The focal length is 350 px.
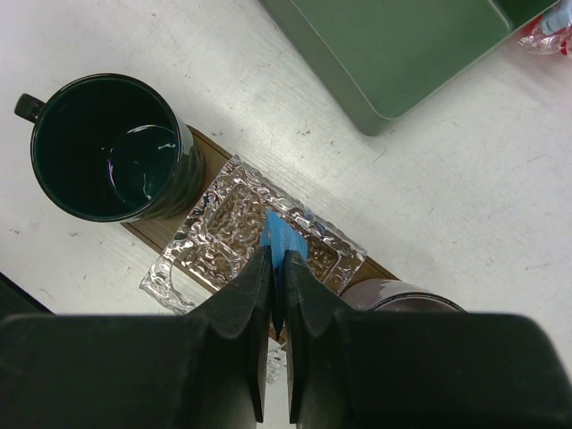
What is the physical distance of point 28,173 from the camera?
31.5cm

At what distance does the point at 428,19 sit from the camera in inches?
12.82

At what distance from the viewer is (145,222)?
288mm

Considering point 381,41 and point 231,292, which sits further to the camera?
point 381,41

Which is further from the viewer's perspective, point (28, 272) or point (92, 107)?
point (28, 272)

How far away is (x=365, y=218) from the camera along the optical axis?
1.042 feet

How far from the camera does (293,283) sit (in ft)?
0.336

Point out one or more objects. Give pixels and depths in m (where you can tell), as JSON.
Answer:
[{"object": "brown mug", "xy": [402, 299], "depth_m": 0.205}, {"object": "dark green mug", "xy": [112, 147], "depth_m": 0.280}, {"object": "clear crinkled dish", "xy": [214, 243]}, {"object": "wooden tray", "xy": [153, 237], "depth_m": 0.290}, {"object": "blue tube", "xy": [284, 236], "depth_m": 0.142}]

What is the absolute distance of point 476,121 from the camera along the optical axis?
323 mm

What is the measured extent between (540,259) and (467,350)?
14.25 inches

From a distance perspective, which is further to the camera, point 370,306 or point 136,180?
point 136,180

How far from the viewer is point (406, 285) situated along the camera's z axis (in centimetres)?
23.0

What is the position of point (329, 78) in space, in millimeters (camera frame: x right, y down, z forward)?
(39, -116, 302)

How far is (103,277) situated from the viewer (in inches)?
12.28

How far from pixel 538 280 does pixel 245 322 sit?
345 millimetres

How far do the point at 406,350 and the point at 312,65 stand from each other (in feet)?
1.056

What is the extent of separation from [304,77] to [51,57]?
9.19 inches

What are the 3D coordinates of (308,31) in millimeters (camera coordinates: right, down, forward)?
(20, -145, 278)
